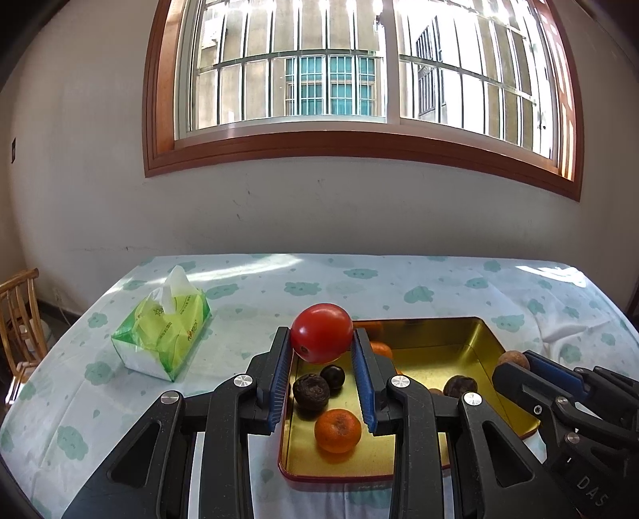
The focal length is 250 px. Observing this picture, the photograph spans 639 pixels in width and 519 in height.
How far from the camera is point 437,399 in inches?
2.76

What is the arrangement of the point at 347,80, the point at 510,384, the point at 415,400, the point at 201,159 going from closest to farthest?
the point at 415,400
the point at 510,384
the point at 201,159
the point at 347,80

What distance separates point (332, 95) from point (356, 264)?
1.950 feet

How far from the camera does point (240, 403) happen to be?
0.071m

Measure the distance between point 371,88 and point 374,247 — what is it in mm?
544

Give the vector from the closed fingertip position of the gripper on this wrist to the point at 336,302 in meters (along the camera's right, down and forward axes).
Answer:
(0.025, 0.017, 0.264)

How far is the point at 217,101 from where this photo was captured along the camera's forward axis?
2.245 ft

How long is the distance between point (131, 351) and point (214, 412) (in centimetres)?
25.6

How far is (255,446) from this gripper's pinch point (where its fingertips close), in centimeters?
14.9

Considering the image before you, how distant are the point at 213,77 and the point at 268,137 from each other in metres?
0.469

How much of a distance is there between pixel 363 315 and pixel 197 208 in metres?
0.576

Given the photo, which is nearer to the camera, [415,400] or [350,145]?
[415,400]

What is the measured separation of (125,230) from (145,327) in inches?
28.78

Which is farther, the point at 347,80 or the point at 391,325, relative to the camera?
the point at 347,80

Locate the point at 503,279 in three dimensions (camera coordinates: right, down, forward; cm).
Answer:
(41.7, 1.9, 44.8)

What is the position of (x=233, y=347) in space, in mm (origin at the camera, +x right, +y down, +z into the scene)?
(-116, 101, 299)

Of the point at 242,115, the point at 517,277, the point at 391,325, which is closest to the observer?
the point at 391,325

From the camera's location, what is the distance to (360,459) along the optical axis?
0.555 feet

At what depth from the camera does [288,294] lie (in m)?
0.416

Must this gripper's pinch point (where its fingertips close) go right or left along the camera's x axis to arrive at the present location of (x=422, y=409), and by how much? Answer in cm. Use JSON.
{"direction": "right", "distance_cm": 3.2}

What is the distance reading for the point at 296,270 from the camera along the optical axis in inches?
19.27

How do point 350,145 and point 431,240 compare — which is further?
point 431,240

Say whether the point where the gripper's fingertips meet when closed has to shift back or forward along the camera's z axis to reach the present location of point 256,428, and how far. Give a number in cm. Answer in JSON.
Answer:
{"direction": "back", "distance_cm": 6.4}

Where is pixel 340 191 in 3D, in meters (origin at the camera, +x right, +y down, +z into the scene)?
(0.050, -0.202, 0.606)

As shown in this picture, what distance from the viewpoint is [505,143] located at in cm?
56.6

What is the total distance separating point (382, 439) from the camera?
186 mm

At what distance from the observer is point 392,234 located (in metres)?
0.644
